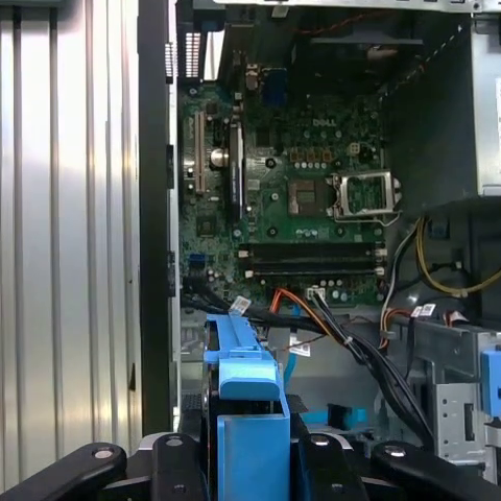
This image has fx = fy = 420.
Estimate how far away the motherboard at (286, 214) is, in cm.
46.0
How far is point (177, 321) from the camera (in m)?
0.29
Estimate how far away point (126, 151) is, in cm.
46.3
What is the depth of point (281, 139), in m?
0.45
